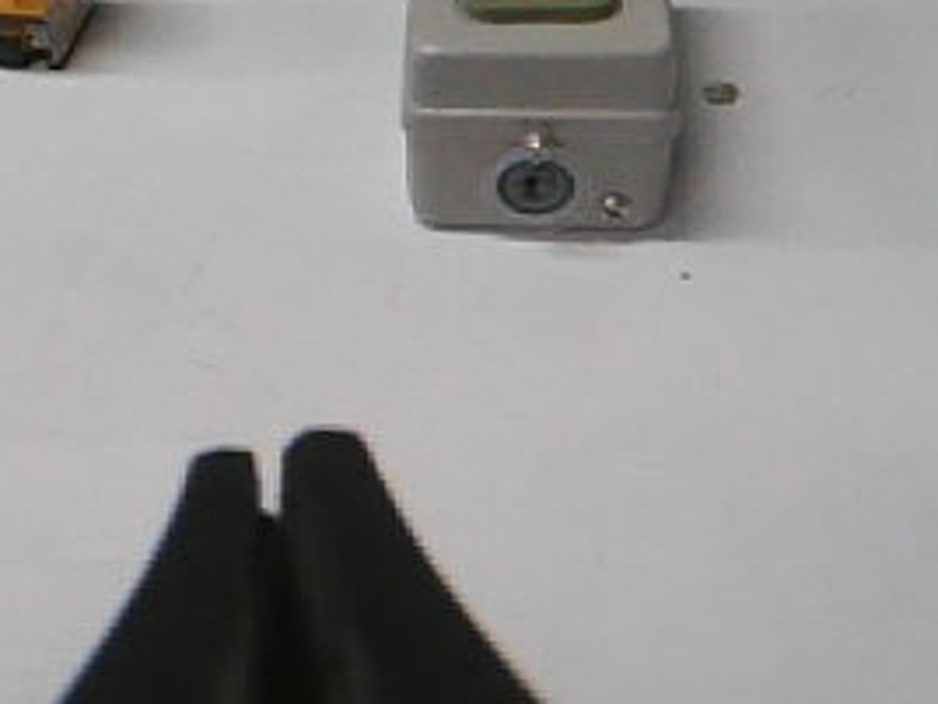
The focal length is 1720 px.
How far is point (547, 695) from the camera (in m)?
0.29
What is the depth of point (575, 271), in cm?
37.6
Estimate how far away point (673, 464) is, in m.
0.33
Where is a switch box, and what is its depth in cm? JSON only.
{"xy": [540, 40], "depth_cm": 36.2}
